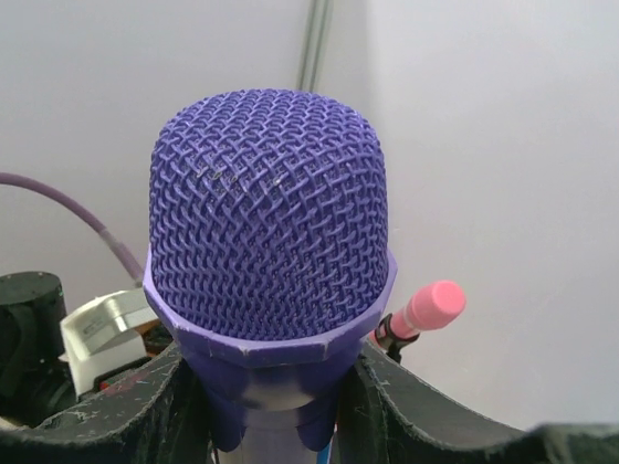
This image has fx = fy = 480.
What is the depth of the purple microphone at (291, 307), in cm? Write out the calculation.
True size ≈ 4.2 cm
Edge pixels: (153, 307), (384, 307)
Size in the image = 384 - 153 = 231 px
Distance from the camera = focal length * true size / size in the image = 480 * 4.2 / 231 = 8.7 cm
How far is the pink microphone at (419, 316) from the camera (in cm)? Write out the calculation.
True size ≈ 3.6 cm
Edge pixels: (408, 302), (429, 329)
Size in the image = sqrt((429 - 408)^2 + (329 - 302)^2) = 34 px
Distance from the camera = focal length * true size / size in the image = 480 * 3.6 / 34 = 50.8 cm
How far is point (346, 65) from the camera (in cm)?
86.8
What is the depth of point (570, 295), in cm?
62.3
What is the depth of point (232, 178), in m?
0.076
